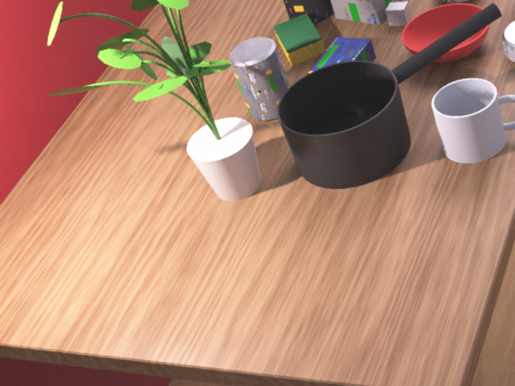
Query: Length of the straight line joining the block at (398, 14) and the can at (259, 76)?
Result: Roughly 0.29 meters
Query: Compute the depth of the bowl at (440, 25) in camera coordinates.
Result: Roughly 1.66 meters
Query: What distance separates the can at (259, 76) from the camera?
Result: Roughly 1.58 meters
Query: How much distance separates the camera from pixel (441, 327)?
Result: Roughly 1.20 meters
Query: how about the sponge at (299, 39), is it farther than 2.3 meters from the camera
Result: No
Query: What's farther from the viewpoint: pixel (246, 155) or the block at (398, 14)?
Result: The block at (398, 14)
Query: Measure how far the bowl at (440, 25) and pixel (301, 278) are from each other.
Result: Roughly 0.54 meters
